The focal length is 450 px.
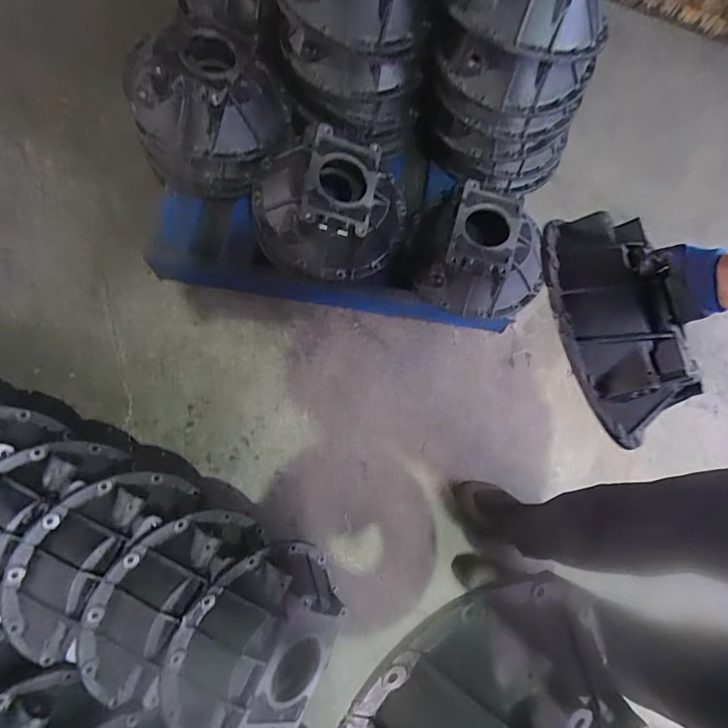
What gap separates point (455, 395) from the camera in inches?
49.80

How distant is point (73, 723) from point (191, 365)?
0.768m

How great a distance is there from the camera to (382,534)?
1110mm

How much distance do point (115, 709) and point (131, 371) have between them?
2.410ft

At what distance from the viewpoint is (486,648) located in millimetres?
432

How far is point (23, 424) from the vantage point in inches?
37.88

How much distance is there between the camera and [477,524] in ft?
3.684

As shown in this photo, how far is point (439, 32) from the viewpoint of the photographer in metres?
1.108

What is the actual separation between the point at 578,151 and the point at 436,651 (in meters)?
1.797

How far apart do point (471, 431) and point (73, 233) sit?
1.218m

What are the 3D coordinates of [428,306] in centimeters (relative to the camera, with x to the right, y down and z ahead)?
(17.7, -15.0, 122.4)

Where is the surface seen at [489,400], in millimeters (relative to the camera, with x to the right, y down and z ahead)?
(356, 107, 1260)

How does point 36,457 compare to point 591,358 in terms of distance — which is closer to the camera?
point 591,358

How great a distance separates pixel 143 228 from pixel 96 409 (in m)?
0.522

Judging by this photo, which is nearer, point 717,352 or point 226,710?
point 226,710

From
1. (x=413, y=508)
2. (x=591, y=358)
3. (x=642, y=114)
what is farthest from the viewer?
(x=642, y=114)

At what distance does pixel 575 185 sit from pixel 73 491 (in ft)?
5.935

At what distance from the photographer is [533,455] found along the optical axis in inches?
46.64

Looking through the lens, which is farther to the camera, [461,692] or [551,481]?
[551,481]

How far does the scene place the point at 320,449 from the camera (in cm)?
117.7

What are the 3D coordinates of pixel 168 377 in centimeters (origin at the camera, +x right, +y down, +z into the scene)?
(-50.8, 4.1, 121.4)

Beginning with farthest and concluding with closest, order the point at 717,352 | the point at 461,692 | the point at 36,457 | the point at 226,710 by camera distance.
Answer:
1. the point at 717,352
2. the point at 36,457
3. the point at 226,710
4. the point at 461,692

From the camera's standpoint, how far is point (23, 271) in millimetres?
1270
